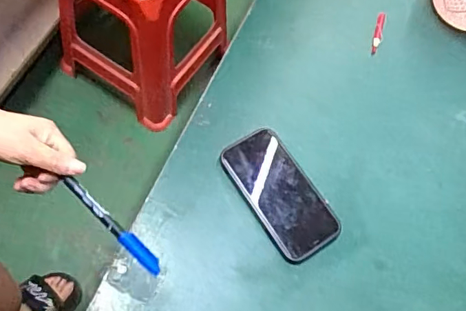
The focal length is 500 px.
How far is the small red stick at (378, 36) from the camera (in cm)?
73.7
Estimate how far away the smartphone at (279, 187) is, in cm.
60.4
